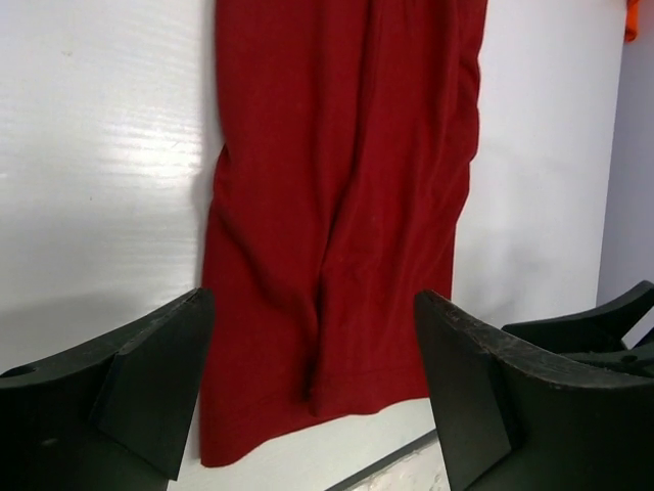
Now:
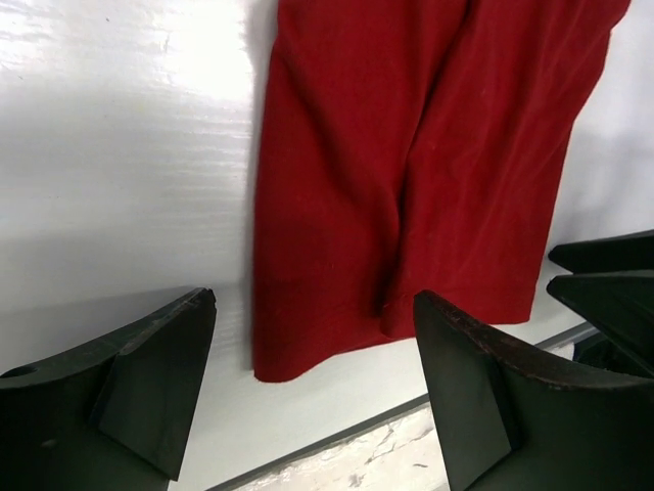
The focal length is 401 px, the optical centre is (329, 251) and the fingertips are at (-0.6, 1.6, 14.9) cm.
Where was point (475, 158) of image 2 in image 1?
[376, 264]
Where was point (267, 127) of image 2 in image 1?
[207, 260]
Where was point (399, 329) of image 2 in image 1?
[324, 410]
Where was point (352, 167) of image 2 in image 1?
[275, 282]
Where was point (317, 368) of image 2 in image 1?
[255, 452]
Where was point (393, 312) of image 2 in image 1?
[318, 395]
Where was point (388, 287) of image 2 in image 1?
[313, 374]
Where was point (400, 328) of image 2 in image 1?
[325, 409]
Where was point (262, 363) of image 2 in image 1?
[207, 450]
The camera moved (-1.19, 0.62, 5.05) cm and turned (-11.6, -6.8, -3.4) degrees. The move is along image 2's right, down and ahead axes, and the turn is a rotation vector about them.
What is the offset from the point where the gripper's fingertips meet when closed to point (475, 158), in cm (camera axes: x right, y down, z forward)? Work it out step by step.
Match in image 1: (376, 264)
Lens distortion: small
Corrected for the turn = (376, 264) rotated by (11.6, 6.8, 3.4) degrees = (428, 186)
Parallax in x = 428 - 475 = -47 px
Pixels from centre = 428 - 329 = 99 px
Depth = (focal length * move right - pixels from centre * move ahead) / parallax = (401 * (-1.19) - 99 * 5.05) / (-47) = (-477.19 - 499.95) / (-47) = -977.14 / (-47) = 20.8 cm
Right of the camera = (x - centre x) * depth / focal length = (475 - 329) * 20.8 / 401 = 7.6 cm
Down from the camera = (y - centre y) * depth / focal length = (158 - 251) * 20.8 / 401 = -4.8 cm
From the fingertips = (right, down, depth) - fingertips = (7.6, -4.8, 20.8) - (-0.6, 1.6, 14.9) = (8.2, -6.4, 5.9) cm
Between the fingers? no
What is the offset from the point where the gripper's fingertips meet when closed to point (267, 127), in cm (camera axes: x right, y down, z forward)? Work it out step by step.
Match in image 1: (207, 260)
Lens distortion: small
Corrected for the turn = (207, 260) rotated by (11.6, 6.8, 3.4) degrees = (258, 173)
Parallax in y = 173 - 127 = 46 px
Pixels from centre = 173 - 251 = -78 px
Depth = (focal length * move down - pixels from centre * move ahead) / parallax = (401 * 0.62 - (-78) * 5.05) / 46 = (248.62 - (-393.9)) / 46 = 642.52 / 46 = 14.0 cm
Right of the camera = (x - centre x) * depth / focal length = (267 - 329) * 14.0 / 401 = -2.2 cm
Down from the camera = (y - centre y) * depth / focal length = (127 - 251) * 14.0 / 401 = -4.3 cm
From the fingertips = (right, down, depth) - fingertips = (-2.2, -4.3, 14.0) - (-0.6, 1.6, 14.9) = (-1.6, -5.9, -0.9) cm
Between the fingers? no
